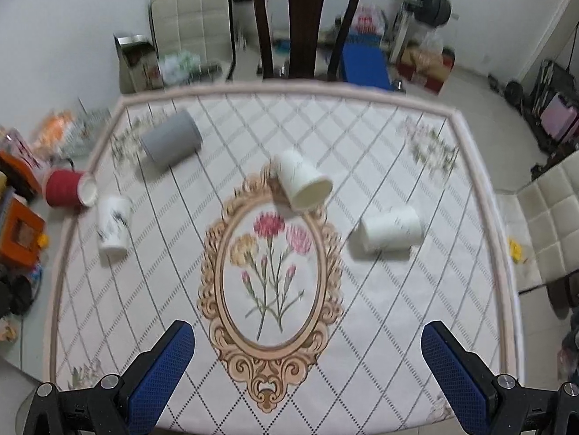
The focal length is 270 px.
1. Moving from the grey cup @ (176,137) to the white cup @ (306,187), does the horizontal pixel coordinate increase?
yes
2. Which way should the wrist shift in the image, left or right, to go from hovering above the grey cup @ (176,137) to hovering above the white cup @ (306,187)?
right
